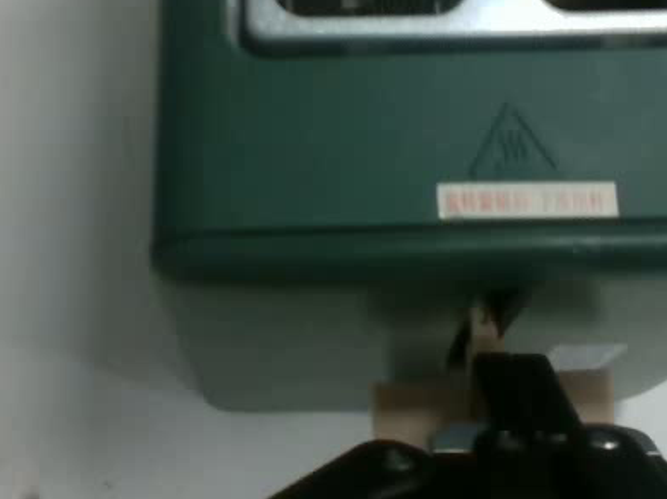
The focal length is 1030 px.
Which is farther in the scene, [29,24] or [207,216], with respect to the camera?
[29,24]

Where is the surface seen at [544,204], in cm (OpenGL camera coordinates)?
(3.5, 0.7, -16.9)

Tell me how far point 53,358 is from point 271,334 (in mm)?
147

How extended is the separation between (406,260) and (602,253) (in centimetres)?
3.2

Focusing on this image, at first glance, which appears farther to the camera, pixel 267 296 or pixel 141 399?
pixel 141 399

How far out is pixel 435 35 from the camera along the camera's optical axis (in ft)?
0.582

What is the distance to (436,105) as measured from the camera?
173 mm

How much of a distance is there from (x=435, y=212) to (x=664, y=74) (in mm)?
48

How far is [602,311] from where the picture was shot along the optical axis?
0.648 ft

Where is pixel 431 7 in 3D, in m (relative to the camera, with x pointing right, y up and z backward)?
(0.019, 0.046, -0.195)

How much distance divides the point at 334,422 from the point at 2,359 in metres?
0.107

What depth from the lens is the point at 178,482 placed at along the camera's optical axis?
0.321 metres

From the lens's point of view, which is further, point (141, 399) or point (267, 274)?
point (141, 399)

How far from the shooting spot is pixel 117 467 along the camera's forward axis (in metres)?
0.322

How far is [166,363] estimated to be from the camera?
33.2 cm

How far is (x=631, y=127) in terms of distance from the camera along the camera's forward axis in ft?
0.570

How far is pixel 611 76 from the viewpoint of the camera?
0.579 feet
